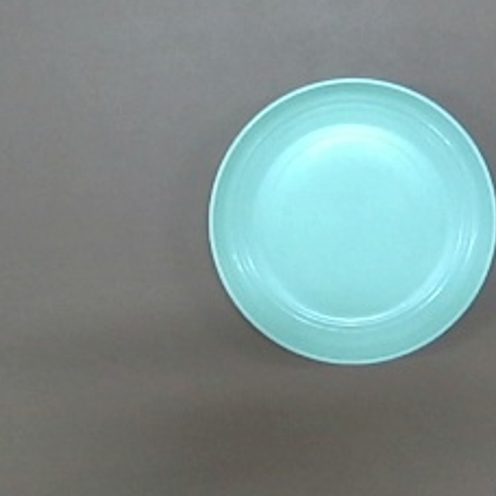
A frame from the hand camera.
Side to side, the width of the green plate at <351, 207> is about 19.6 cm.
The camera is separated from the green plate at <351, 207> by 59.8 cm.
